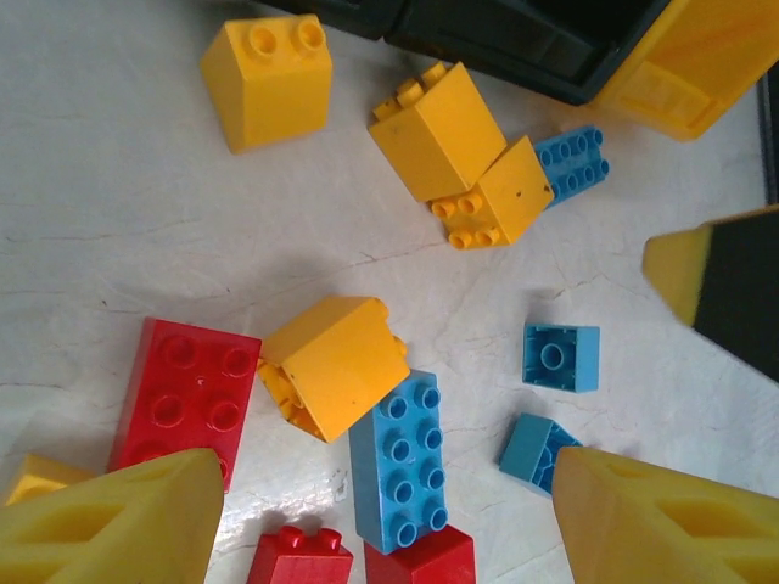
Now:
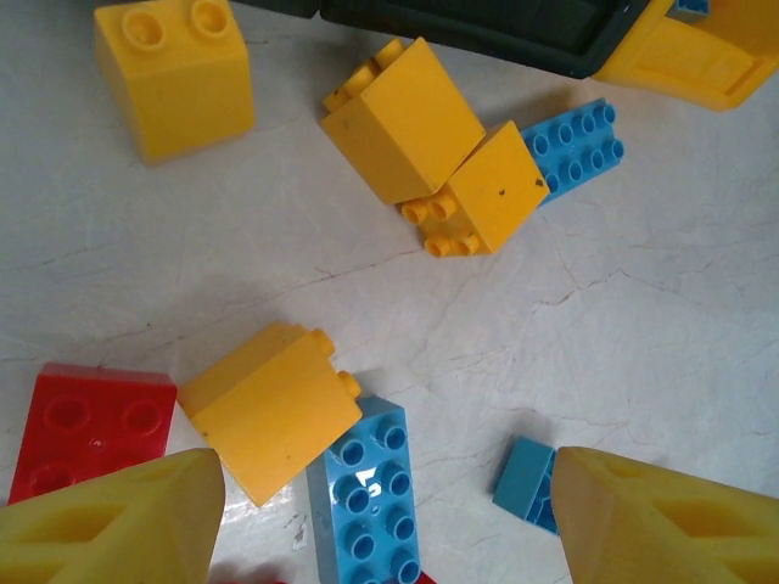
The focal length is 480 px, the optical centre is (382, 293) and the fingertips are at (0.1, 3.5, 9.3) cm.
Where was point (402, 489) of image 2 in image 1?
[434, 444]
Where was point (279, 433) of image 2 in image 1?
[347, 381]
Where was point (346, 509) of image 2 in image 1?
[390, 457]
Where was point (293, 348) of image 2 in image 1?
[360, 310]
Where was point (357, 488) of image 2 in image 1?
[400, 439]
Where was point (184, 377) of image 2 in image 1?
[261, 335]
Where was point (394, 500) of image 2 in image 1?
[428, 454]
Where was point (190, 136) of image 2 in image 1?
[275, 131]
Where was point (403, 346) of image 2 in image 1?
[429, 326]
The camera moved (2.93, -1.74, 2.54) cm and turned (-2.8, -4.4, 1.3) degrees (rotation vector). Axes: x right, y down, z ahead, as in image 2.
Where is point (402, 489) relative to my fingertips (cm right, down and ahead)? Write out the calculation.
Same point in image 1: (434, 444)
Lens distortion: small
Without the rotation = (434, 444) rotated by (2.8, 4.4, -1.3) degrees = (474, 419)
Parallax in x = 474 - 402 = 72 px
Pixels from centre = 474 - 382 = 92 px
Depth = (focal length × move right - pixels from centre × move ahead) / parallax = (480 × 2.93 - 92 × 2.54) / 72 = (1406.4 - 233.68) / 72 = 1172.72 / 72 = 16.3 cm
Right of the camera = (x - centre x) × depth / focal length = (402 - 382) × 16.3 / 480 = 0.7 cm
Down from the camera = (y - centre y) × depth / focal length = (489 - 293) × 16.3 / 480 = 6.7 cm
From the fingertips = (right, down, depth) - fingertips = (0.7, 6.7, 16.3) - (0.1, 3.5, 9.3) = (0.6, 3.2, 7.0) cm
If I closed now, would that point be between the fingertips? no
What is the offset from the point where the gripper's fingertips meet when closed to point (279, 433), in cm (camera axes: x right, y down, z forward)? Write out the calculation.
Same point in image 1: (347, 381)
Lens distortion: small
Without the rotation = (347, 381) rotated by (2.8, 4.4, -1.3) degrees = (386, 357)
Parallax in x = 386 - 279 = 107 px
Pixels from centre = 386 - 382 = 4 px
Depth = (focal length × move right - pixels from centre × move ahead) / parallax = (480 × 2.93 - 4 × 2.54) / 107 = (1406.4 - 10.16) / 107 = 1396.24 / 107 = 13.0 cm
Right of the camera = (x - centre x) × depth / focal length = (279 - 382) × 13.0 / 480 = -2.8 cm
Down from the camera = (y - centre y) × depth / focal length = (433 - 293) × 13.0 / 480 = 3.8 cm
From the fingertips = (right, down, depth) - fingertips = (-2.8, 3.8, 13.0) - (0.1, 3.5, 9.3) = (-2.9, 0.3, 3.7) cm
If I closed now, would that point be between the fingertips? no
